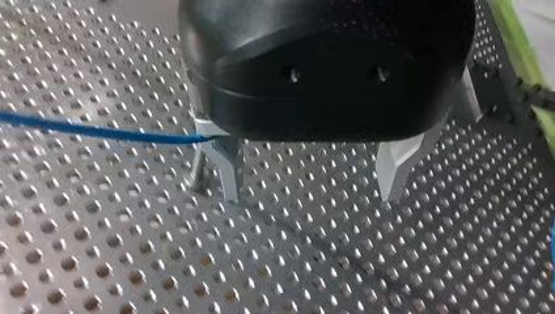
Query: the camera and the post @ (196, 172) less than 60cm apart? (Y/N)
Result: Y.
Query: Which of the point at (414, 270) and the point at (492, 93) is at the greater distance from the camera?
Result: The point at (492, 93).
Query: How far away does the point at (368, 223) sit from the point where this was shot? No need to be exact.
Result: 33cm.
